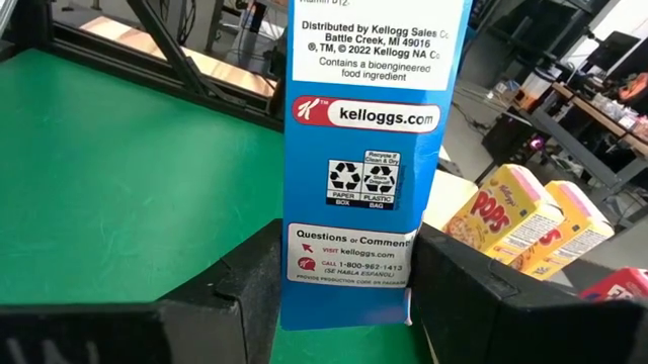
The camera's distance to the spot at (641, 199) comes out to 2.77 metres.
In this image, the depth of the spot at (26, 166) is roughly 0.32 metres.
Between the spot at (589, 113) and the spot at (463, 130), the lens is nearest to the spot at (589, 113).
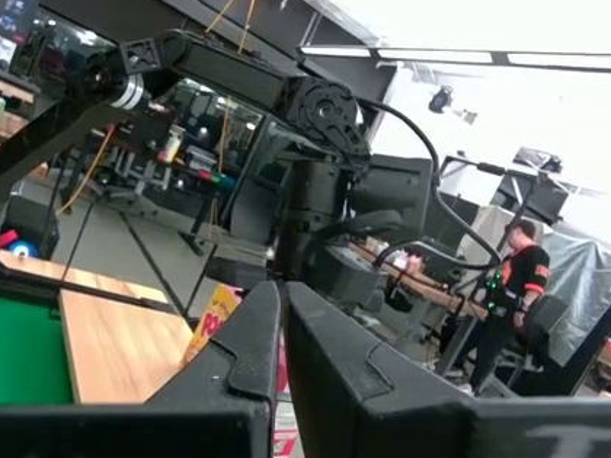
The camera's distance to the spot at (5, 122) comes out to 1.65 metres.
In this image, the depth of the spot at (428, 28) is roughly 4.45 metres.
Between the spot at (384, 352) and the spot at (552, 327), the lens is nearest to the spot at (384, 352).
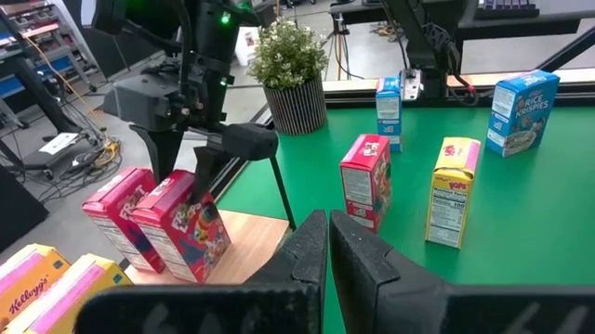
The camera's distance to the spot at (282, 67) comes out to 0.59 metres.
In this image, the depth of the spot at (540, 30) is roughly 0.85 metres.
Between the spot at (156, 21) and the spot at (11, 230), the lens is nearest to the spot at (156, 21).
